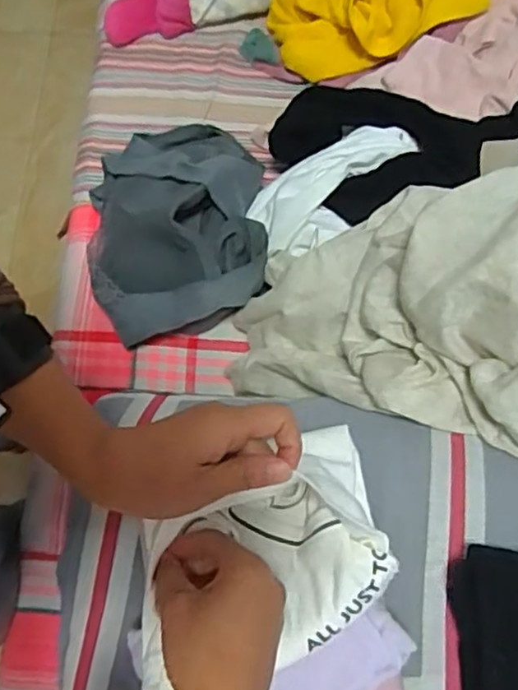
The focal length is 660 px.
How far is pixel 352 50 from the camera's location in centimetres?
86.7

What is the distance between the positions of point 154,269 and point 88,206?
164 mm

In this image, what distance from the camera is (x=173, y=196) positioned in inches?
29.35

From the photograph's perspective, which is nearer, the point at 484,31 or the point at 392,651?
the point at 392,651

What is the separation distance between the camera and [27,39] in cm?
151.1

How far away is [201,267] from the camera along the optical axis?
754 mm

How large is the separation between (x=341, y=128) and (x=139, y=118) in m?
0.303

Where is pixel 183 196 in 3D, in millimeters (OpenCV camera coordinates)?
(-84, -167, 741)

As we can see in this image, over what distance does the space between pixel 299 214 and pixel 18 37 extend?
108.0cm

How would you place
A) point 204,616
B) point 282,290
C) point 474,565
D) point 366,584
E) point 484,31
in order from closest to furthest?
1. point 204,616
2. point 366,584
3. point 474,565
4. point 282,290
5. point 484,31

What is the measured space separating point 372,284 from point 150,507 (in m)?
0.343

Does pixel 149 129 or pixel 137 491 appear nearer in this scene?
pixel 137 491

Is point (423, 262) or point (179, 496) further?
point (423, 262)

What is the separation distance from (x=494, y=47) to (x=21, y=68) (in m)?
1.096

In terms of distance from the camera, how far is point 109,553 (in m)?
0.516

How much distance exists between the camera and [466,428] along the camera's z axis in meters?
0.551

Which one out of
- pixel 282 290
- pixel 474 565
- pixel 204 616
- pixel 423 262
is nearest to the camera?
pixel 204 616

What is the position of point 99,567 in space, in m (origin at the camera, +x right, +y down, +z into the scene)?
(-0.123, 0.173, 0.516)

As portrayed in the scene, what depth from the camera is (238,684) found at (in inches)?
12.81

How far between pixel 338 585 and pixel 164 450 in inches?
5.65

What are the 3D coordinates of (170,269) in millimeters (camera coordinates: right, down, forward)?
(-104, -89, 777)

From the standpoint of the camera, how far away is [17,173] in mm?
1480

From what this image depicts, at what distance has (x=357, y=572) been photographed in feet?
1.327
